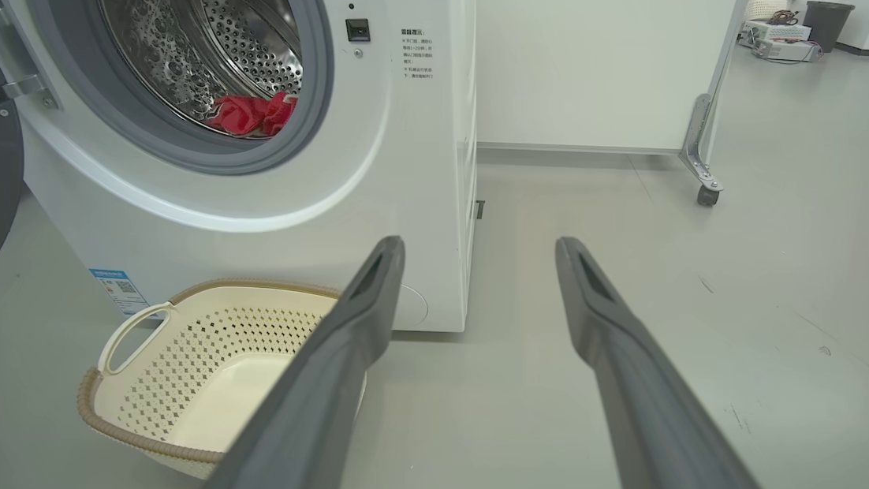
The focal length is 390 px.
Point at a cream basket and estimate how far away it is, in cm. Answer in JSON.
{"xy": [171, 403], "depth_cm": 46.7}
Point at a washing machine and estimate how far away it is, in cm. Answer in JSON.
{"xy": [234, 64], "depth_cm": 68.0}
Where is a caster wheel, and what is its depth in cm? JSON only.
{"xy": [707, 195], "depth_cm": 88.7}
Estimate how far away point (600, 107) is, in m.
0.937
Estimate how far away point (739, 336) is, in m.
0.598
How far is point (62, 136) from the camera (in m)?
0.429
